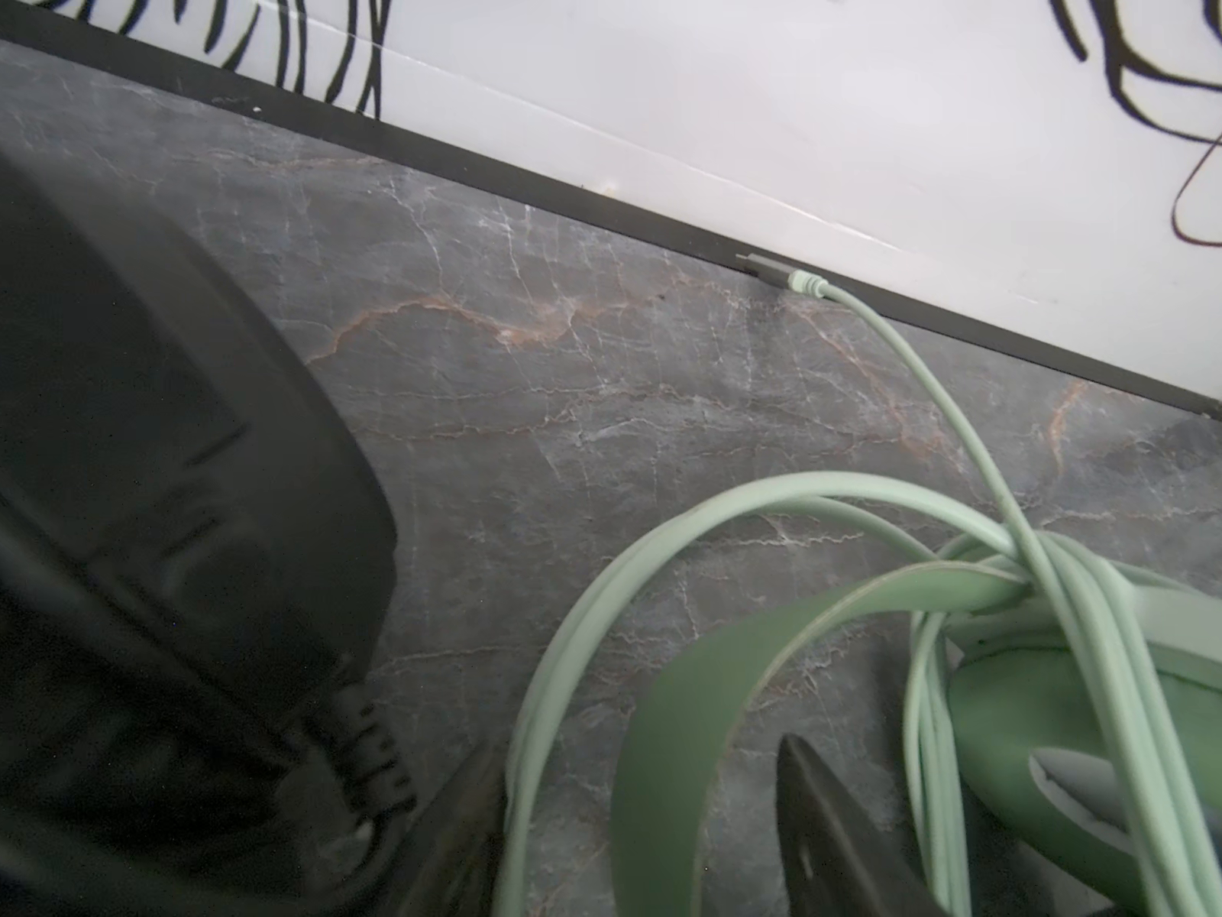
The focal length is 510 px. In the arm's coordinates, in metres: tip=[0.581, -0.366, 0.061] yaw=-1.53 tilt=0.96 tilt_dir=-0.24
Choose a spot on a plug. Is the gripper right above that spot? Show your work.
Plug: at (768, 273)
Going straight down, the gripper lands at: (570, 753)
Gap right in the image ~ 0.084 m
Gap up in the image ~ 0.185 m
Image right, in the arm's axes = (cos(yaw), sin(yaw)) = (cos(-1.53), sin(-1.53)) = (0.041, -0.999)
Image up, in the arm's axes = (-sin(yaw), cos(yaw)) = (0.999, 0.041)
Move = gap right * image right + gap up * image up = 0.084 * (0.041, -0.999) + 0.185 * (0.999, 0.041) = (0.188, -0.076) m
New position = tip + move = (0.581, -0.366) + (0.188, -0.076) = (0.769, -0.442) m
Length of the move = sqrt(0.188**2 + (-0.076)**2) = 0.203 m
Lined up (within 0.02 m)? 0.203 >= 0.02, so no
